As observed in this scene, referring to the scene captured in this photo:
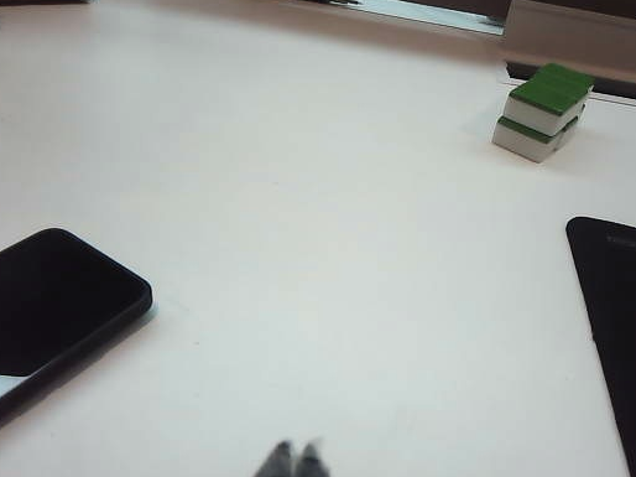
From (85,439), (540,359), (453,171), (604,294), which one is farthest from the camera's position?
(453,171)

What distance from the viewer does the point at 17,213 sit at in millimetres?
320

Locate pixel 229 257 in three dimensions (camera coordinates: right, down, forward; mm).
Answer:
(-48, 10, 311)

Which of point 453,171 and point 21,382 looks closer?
point 21,382

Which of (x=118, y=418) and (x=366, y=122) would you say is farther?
(x=366, y=122)

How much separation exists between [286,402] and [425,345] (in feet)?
0.251

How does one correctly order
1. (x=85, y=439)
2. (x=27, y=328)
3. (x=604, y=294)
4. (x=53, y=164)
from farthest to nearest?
(x=53, y=164) > (x=604, y=294) > (x=27, y=328) > (x=85, y=439)

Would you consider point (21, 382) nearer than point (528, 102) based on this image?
Yes

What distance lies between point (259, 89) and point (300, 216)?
7.09 inches

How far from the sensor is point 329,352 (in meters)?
0.265

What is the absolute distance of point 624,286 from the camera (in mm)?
323

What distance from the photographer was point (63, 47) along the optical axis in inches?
19.73

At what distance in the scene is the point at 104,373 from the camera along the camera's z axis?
244 mm

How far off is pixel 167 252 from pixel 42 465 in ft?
0.409

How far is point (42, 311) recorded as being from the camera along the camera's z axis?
0.820 ft

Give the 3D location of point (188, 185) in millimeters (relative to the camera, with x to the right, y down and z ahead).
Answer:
(-82, -34, 361)

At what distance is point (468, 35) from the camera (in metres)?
0.674

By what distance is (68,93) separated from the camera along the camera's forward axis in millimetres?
436

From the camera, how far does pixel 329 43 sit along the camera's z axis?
592 millimetres

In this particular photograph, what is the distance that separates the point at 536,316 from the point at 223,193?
200 millimetres

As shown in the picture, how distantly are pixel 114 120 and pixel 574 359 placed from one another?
339mm

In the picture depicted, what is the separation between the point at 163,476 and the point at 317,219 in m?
0.178

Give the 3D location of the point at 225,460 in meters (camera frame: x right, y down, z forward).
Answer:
(-0.035, 0.085, 0.218)
